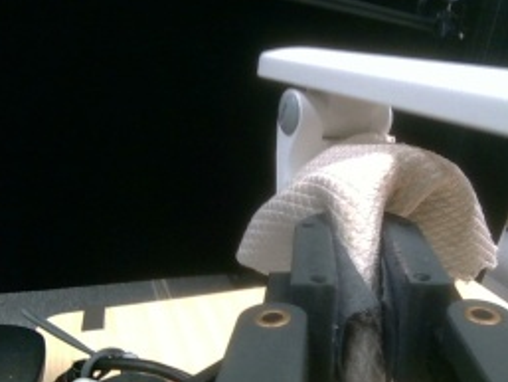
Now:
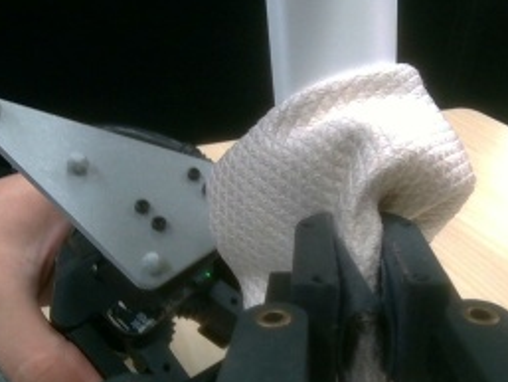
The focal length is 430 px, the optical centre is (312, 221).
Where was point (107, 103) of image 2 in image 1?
[120, 223]
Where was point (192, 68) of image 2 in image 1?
[202, 196]
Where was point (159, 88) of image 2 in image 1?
[169, 211]
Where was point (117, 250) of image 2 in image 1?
out of view
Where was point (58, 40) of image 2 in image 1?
[87, 168]
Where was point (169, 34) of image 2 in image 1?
[185, 168]
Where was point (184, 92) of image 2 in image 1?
[192, 216]
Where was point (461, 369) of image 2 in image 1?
on the gripper
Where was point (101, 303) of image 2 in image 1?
out of view
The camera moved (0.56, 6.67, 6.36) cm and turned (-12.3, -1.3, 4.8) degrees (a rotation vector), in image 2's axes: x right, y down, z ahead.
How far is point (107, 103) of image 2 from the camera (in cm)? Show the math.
Match in image 1: (120, 223)
Lens distortion: small
With the camera's turn undone = (120, 223) rotated by (12.3, 1.3, -4.8) degrees = (125, 146)
Parallax in y = 146 - 103 = 43 px
Pixels from centre = 146 - 221 = -75 px
Depth = (focal length * move down - pixels from centre * move ahead) / parallax = (430 * 6.67 - (-75) * 6.36) / 43 = (2868.1 - (-477)) / 43 = 3345.1 / 43 = 77.8 cm
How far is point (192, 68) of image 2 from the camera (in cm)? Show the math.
Match in image 1: (202, 196)
Lens distortion: small
With the camera's turn undone = (202, 196) rotated by (12.3, 1.3, -4.8) degrees = (203, 111)
Parallax in y = 111 - 68 = 43 px
Pixels from centre = 111 - 221 = -110 px
Depth = (focal length * move down - pixels from centre * move ahead) / parallax = (430 * 6.67 - (-110) * 6.36) / 43 = (2868.1 - (-699.6)) / 43 = 3567.7 / 43 = 83.0 cm
